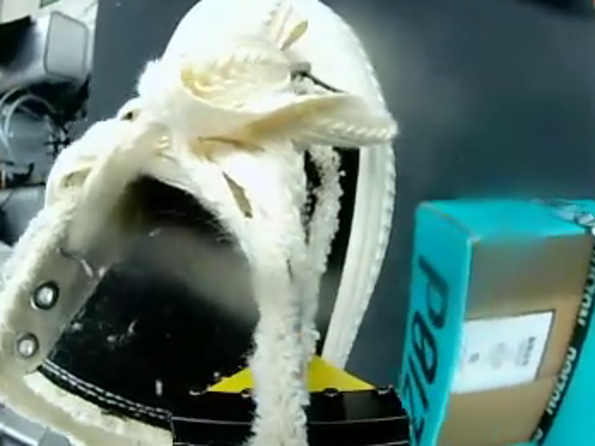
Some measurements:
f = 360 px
<question>Please compare the surface at (443, 298) and the surface at (568, 308) and say which is nearer to the camera.</question>
<answer>surface at (443, 298)</answer>
<question>hey which is further back, the surface at (501, 226) or the surface at (72, 79)</question>
<answer>surface at (72, 79)</answer>
<question>Please verify whether the lens is less than 90 cm from the surface at (580, 299). Answer yes or no.</question>
<answer>Yes</answer>
<question>Estimate the distance from the camera to the surface at (269, 65). I need it in cm. Just the number.</question>
<answer>9.4</answer>
<question>Checking: how far is the surface at (441, 402) from my camera right now? I need it in cm. Just the number.</question>
<answer>25.7</answer>
<question>Give the 3D distance separating the surface at (580, 299) and the surface at (501, 226). I need it in cm. Just the number.</question>
<answer>29.0</answer>
<question>Give me the direct distance from the surface at (441, 402) to the surface at (443, 298). I need it in cm. Just the number.</question>
<answer>8.9</answer>
